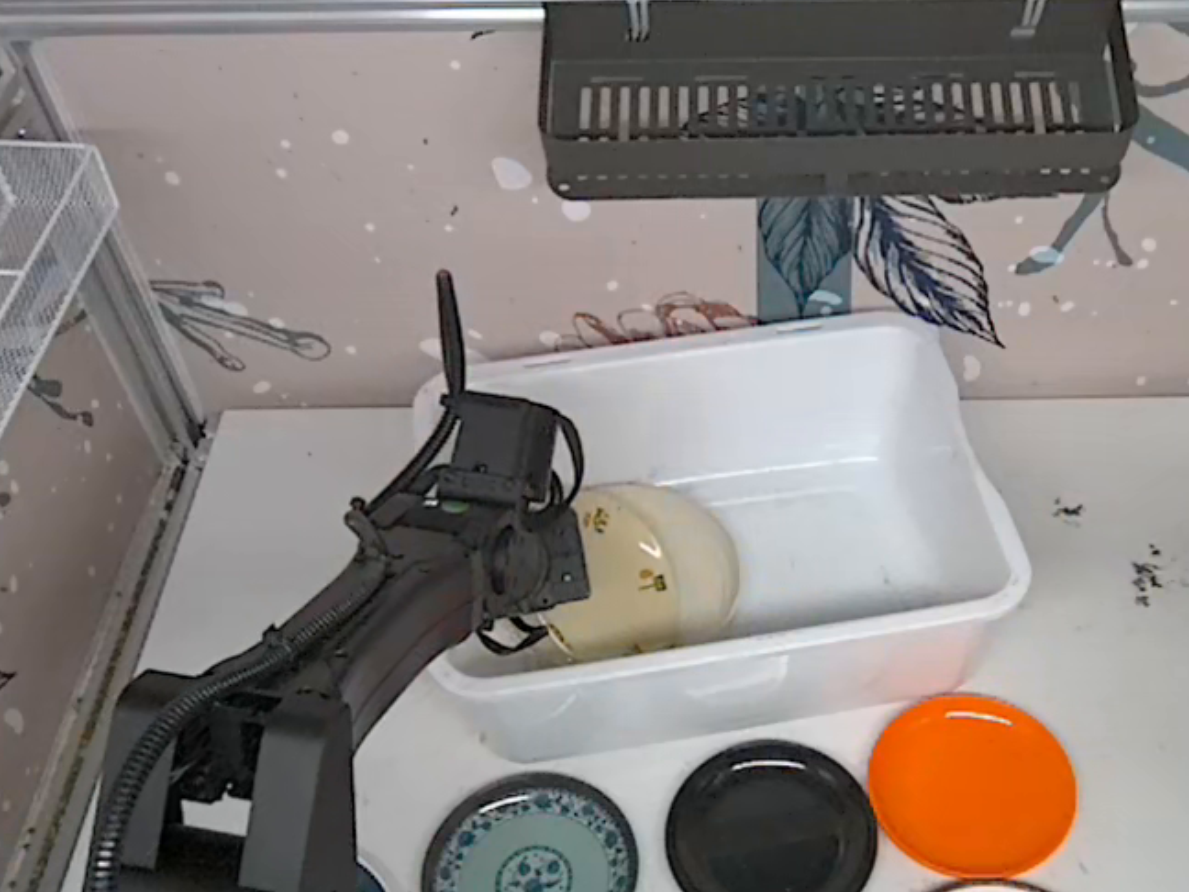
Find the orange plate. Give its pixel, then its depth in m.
(967, 782), 0.978 m
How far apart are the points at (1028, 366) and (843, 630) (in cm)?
46.3
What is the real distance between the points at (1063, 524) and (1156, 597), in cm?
10.6
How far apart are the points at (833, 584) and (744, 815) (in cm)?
22.9
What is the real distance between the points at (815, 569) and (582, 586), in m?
0.27
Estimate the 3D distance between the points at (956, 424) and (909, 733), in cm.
24.3
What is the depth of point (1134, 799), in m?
0.98
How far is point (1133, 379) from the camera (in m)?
1.28
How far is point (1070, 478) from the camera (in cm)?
121.8
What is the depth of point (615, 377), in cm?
109.4
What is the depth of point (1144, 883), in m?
0.94
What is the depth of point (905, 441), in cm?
116.2
